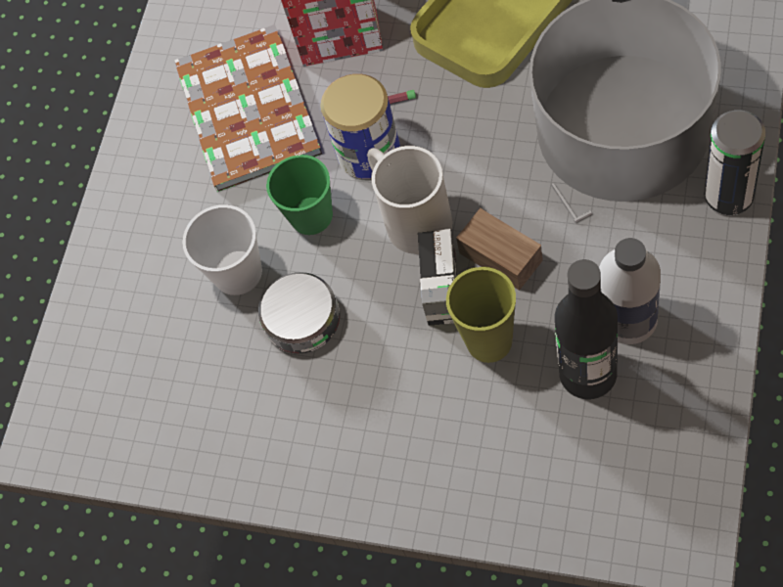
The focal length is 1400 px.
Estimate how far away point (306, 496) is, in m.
1.45
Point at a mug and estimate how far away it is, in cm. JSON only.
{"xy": [406, 187], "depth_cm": 155.9}
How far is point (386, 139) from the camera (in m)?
1.55
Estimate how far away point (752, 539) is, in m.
2.19
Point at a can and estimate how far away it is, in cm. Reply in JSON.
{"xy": [734, 161], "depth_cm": 141.6}
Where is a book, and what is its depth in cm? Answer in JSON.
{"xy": [246, 107], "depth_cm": 165.3}
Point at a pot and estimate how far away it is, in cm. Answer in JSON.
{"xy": [624, 96], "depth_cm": 159.9}
